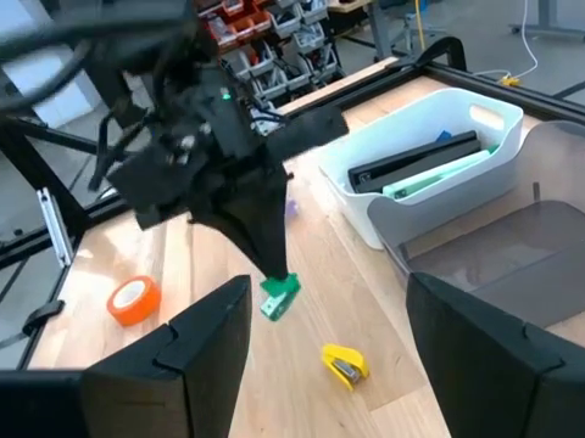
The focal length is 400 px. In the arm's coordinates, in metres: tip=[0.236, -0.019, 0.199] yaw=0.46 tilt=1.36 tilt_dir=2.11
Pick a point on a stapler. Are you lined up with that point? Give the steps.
Stapler: at (417, 161)
Where the gripper would land if it went straight down: below the picture
Error right in the picture ≈ 0.082 m
Error up in the picture ≈ 0.336 m
Picture right, in the arm's axes = (cos(yaw), sin(yaw)) = (cos(0.46), sin(0.46)) = (0.896, 0.444)
Picture up, in the arm's axes = (-sin(yaw), cos(yaw)) = (-0.444, 0.896)
Move = error right * picture right + error up * picture up = 0.082 * (0.896, 0.444) + 0.336 * (-0.444, 0.896) = (-0.076, 0.337) m
Target = tip + move = (0.236, -0.019) + (-0.076, 0.337) = (0.160, 0.318) m
Distance to move = sqrt((-0.076)^2 + 0.337^2) = 0.345 m
Lined up (within 0.02 m)? 0.345 >= 0.02, so no
